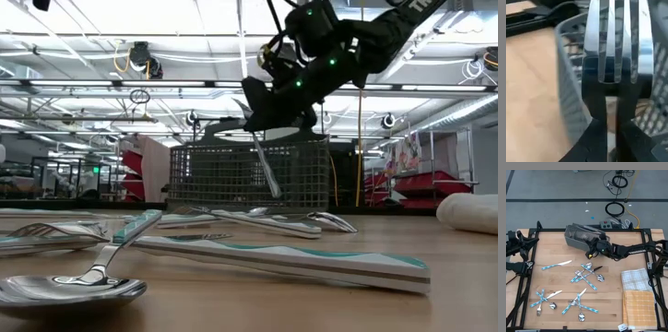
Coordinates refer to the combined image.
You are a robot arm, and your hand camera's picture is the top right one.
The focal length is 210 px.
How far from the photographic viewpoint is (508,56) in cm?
42.7

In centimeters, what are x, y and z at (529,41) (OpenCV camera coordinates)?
(-12.8, -8.8, 47.6)

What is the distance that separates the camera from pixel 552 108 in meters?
0.33

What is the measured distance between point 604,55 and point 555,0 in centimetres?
242.4

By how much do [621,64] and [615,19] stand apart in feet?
0.07

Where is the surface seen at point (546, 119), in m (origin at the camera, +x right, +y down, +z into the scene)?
(-0.060, 0.058, 0.311)

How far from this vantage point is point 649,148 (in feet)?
0.23

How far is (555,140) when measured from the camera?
0.936ft

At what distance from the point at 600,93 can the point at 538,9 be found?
1.689 feet

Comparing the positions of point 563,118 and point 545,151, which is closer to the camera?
point 545,151

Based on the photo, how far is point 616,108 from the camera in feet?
0.31

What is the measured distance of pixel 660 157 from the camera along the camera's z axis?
63 mm

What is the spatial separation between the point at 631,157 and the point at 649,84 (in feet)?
0.10

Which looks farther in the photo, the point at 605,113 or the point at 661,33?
the point at 661,33

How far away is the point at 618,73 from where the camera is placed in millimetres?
86

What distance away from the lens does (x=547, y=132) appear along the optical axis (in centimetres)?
29.3

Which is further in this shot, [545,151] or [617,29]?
[545,151]
